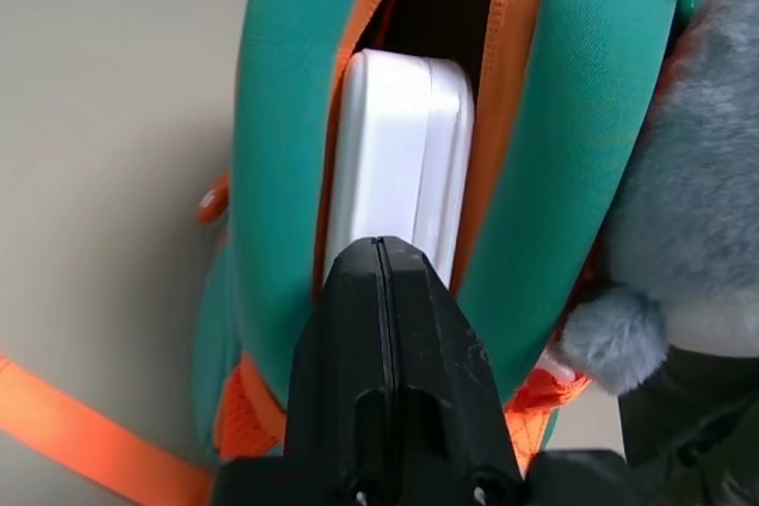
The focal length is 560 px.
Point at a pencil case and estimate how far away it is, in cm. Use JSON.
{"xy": [397, 164], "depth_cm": 11.3}
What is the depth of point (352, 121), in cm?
11.4
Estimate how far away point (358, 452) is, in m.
0.07
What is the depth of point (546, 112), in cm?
10.7
